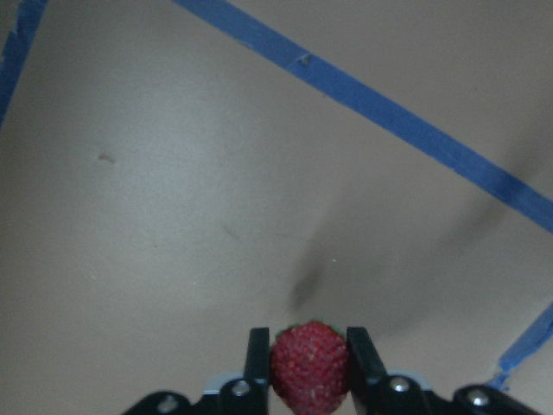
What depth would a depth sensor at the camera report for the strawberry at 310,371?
about 134 mm
